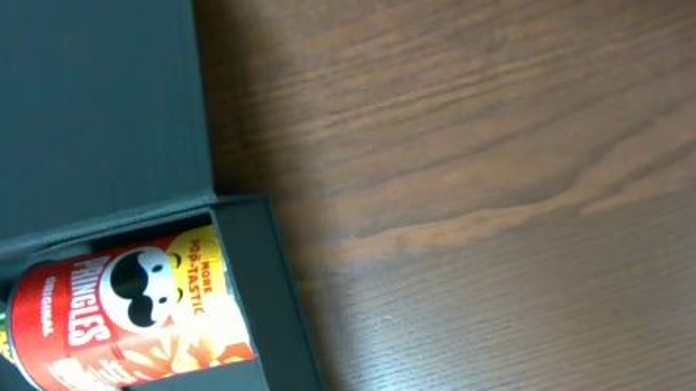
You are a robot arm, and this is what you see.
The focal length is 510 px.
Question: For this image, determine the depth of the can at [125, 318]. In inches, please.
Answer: approximately 8.4 inches

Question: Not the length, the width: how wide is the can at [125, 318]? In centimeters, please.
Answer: approximately 6.1 centimeters

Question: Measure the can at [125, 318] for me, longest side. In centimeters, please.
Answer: approximately 9.7 centimeters

